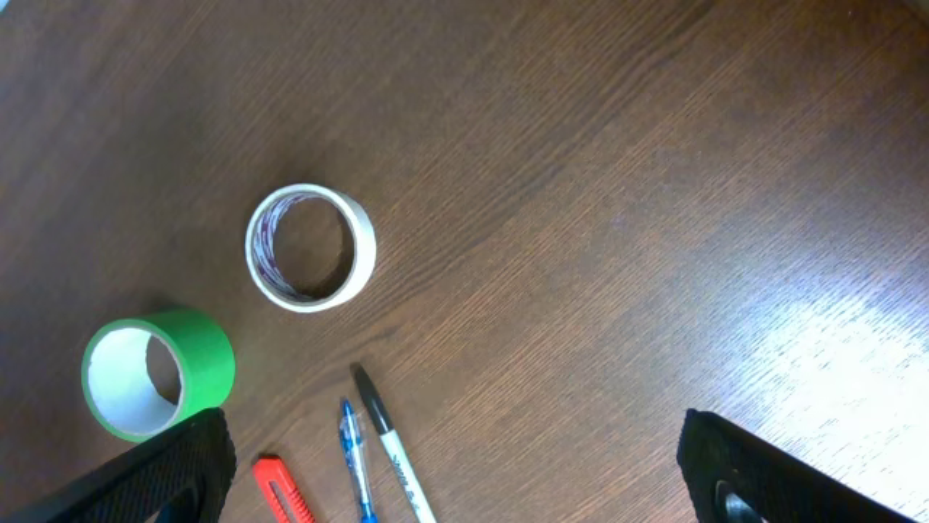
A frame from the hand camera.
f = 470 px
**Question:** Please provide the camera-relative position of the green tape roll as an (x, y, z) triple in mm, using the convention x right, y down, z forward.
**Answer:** -251, 114, 356

